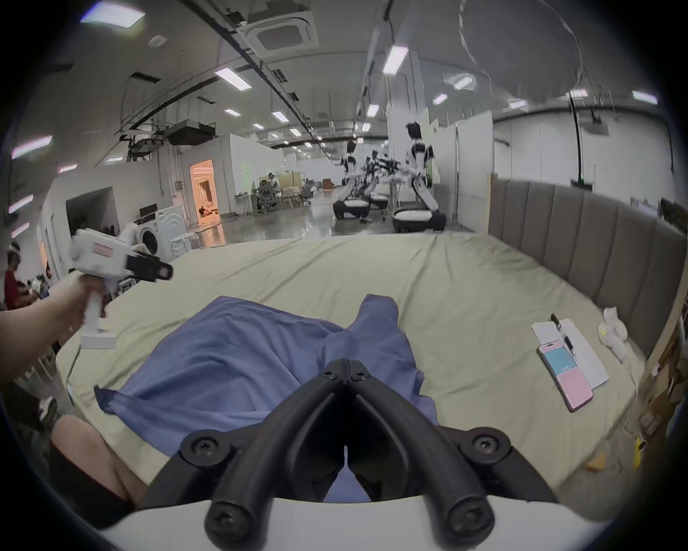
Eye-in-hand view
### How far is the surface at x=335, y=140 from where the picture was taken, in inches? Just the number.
277

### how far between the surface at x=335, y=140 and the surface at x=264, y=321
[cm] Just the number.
859

